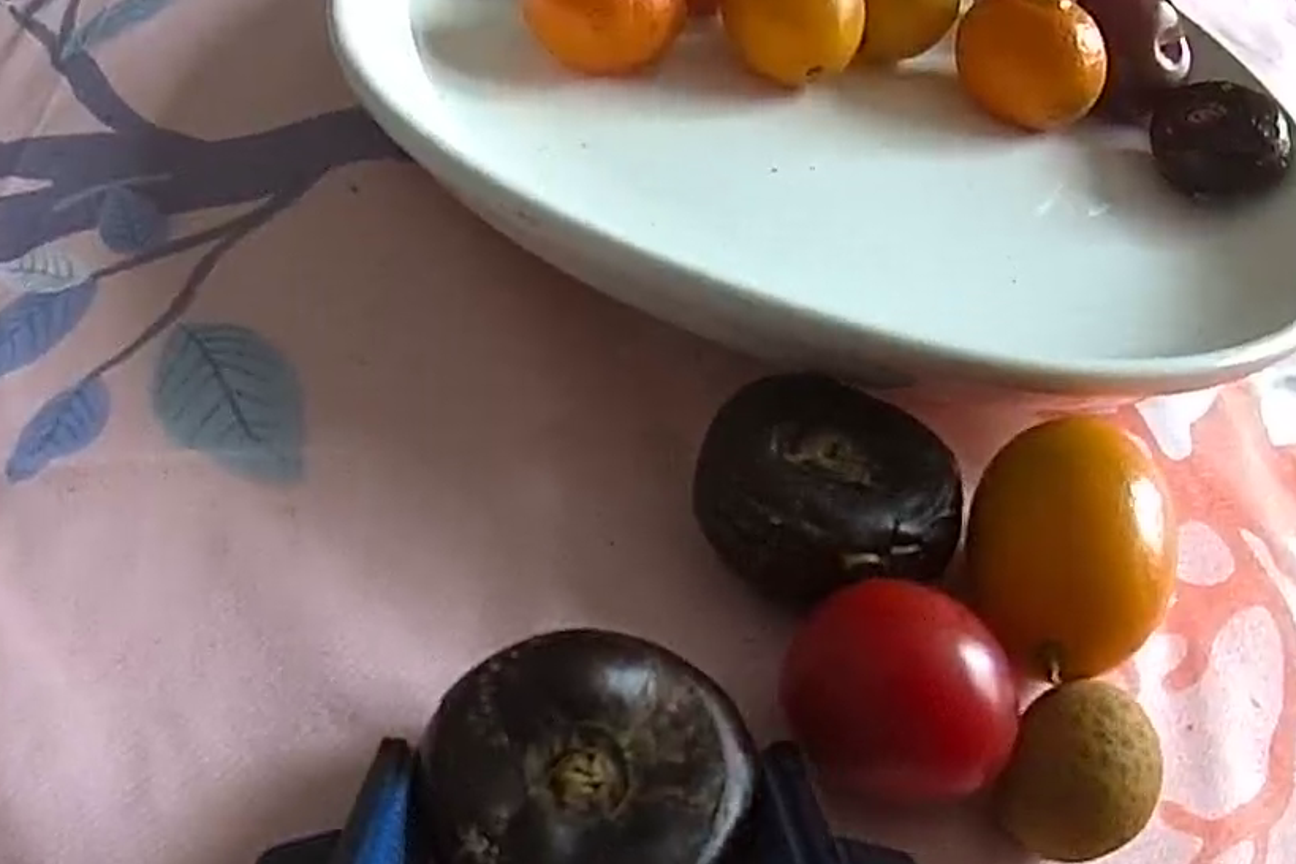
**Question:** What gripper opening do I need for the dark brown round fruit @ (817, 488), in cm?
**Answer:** About 4.0 centimeters.

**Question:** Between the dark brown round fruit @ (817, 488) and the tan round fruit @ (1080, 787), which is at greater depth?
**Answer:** The dark brown round fruit.

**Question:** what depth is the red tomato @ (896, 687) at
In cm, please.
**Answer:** About 11.4 centimeters.

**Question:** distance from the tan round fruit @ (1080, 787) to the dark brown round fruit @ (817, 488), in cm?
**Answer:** About 5.6 centimeters.

